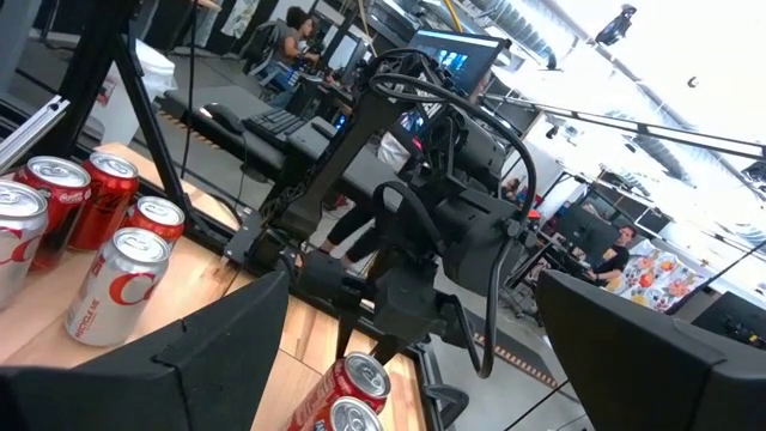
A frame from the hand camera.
Query: Let me know the depth of the slim can at (22, 202).
a: 74 cm b: 35 cm c: 51 cm
Result: b: 35 cm
Query: Which one's nearer, the red can at (156, 214) or the red-and-silver can at (128, 267)?
a: the red can b: the red-and-silver can
Result: b: the red-and-silver can
